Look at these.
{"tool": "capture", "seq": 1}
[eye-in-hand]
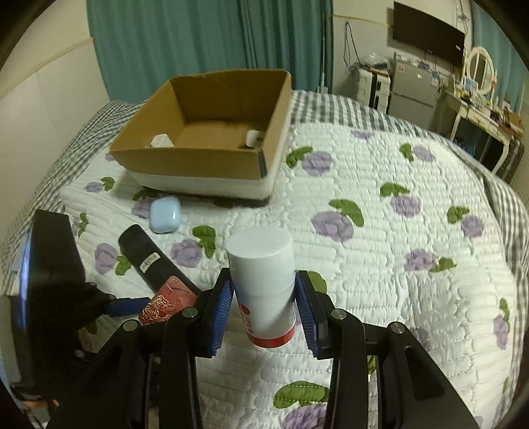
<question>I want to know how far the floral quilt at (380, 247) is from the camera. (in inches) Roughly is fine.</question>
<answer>8 inches.</answer>
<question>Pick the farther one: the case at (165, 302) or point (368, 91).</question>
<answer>Point (368, 91).</answer>
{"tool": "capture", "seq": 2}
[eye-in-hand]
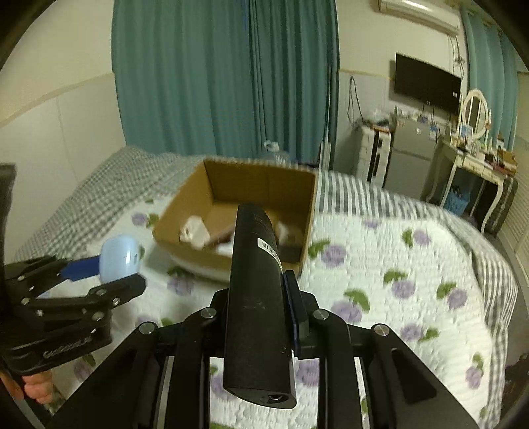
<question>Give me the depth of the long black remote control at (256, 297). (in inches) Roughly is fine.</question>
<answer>3 inches.</answer>
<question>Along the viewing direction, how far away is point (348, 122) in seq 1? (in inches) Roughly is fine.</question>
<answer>13 inches.</answer>
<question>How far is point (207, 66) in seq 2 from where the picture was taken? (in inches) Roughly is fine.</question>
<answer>47 inches.</answer>
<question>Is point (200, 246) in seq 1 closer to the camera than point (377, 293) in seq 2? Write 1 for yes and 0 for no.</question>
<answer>1</answer>
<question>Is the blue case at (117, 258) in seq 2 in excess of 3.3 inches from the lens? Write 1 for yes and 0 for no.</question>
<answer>1</answer>
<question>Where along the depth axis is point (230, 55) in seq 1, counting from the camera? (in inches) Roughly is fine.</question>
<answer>56 inches.</answer>
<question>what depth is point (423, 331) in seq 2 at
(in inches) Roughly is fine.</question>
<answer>8 inches.</answer>
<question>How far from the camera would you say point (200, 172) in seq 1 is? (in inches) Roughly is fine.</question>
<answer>8 inches.</answer>
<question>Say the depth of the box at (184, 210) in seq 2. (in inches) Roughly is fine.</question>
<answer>13 inches.</answer>
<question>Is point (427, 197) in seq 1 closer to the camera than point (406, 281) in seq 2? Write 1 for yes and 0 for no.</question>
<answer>1</answer>
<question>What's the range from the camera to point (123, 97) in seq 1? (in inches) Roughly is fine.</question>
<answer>31 inches.</answer>
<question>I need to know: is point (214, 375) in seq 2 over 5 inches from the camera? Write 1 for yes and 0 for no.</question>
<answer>1</answer>
